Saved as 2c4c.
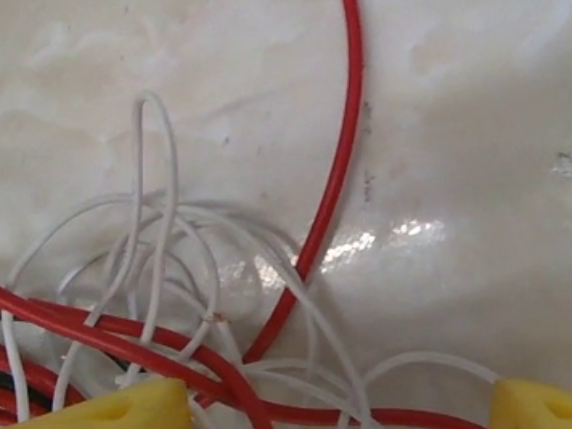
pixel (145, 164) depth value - 14.7 centimeters
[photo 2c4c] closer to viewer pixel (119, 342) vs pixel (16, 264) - Pixel (119, 342)
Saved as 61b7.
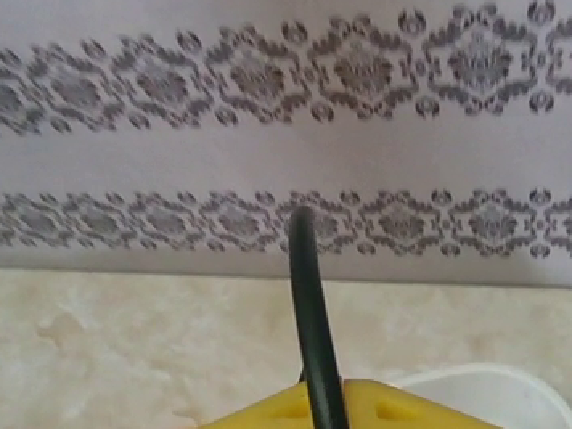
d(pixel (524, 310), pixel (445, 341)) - 5.9 centimeters
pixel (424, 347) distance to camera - 43.9 centimeters
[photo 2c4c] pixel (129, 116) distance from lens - 14.8 centimeters
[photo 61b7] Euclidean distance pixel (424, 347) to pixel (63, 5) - 31.2 centimeters
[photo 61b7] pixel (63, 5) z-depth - 33.5 centimeters
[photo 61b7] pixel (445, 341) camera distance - 43.6 centimeters
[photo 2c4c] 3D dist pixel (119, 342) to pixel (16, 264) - 4.5 centimeters
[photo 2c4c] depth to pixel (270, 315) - 13.8 centimeters
